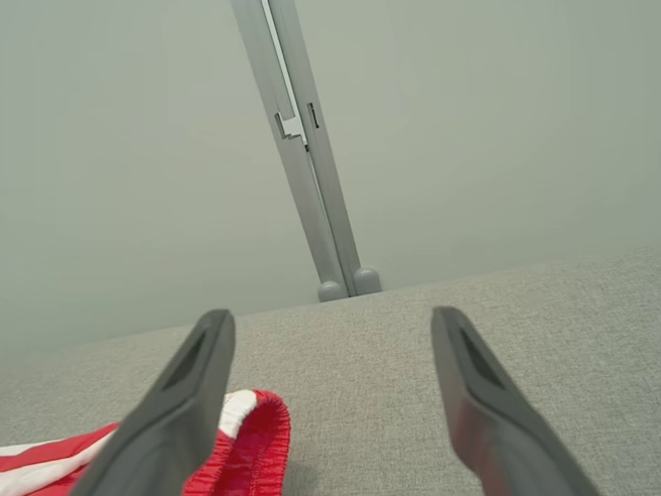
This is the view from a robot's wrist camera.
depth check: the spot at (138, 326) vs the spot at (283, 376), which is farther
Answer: The spot at (138, 326).
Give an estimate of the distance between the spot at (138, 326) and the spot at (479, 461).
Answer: 80.3cm.
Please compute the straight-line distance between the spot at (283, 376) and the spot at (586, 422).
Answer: 18.6cm.
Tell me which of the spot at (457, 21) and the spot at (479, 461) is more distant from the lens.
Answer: The spot at (457, 21).
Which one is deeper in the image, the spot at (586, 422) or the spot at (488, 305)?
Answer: The spot at (488, 305).
